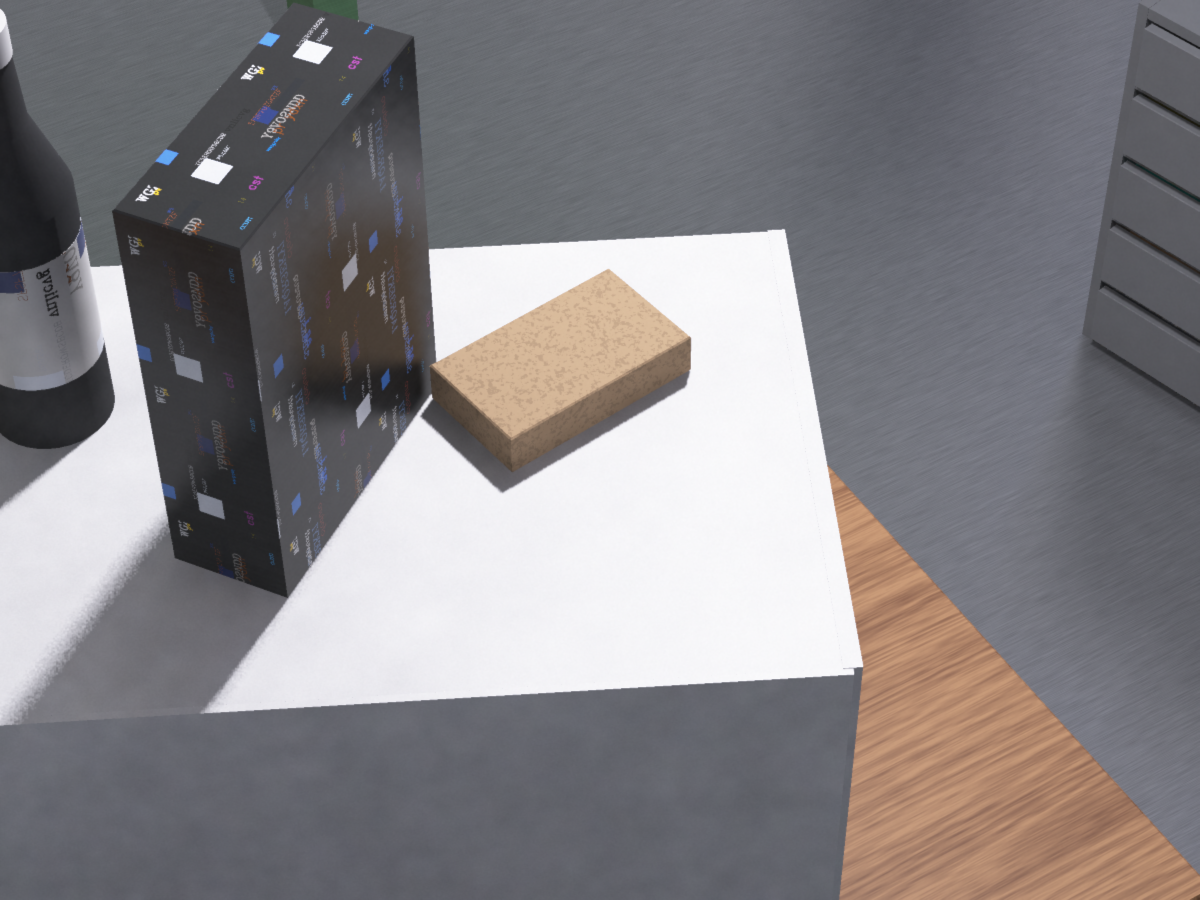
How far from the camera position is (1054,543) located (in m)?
2.760

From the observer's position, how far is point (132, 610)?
1221mm

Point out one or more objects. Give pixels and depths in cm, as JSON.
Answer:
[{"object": "box", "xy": [560, 369], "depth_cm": 129.4}]

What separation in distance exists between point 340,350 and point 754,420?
22.0 centimetres

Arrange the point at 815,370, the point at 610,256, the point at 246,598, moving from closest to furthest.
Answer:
the point at 246,598 < the point at 610,256 < the point at 815,370

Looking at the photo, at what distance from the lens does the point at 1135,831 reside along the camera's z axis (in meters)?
1.568

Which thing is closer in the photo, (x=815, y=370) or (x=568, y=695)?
(x=568, y=695)

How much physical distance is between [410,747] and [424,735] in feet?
0.035

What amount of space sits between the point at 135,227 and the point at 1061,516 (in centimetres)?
183.0

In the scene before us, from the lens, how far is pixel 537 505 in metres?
1.265

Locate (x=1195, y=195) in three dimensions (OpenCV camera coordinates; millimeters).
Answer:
(605, -259, 2731)

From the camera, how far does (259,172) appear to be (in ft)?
3.621

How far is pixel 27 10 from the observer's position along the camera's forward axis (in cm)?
339.3

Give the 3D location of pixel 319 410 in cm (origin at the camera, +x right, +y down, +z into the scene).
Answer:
(-12.5, -1.8, 119.4)

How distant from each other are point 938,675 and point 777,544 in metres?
0.432

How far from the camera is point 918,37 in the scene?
10.972ft

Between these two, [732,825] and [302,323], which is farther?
[732,825]

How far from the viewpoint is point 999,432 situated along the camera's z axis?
287.0cm
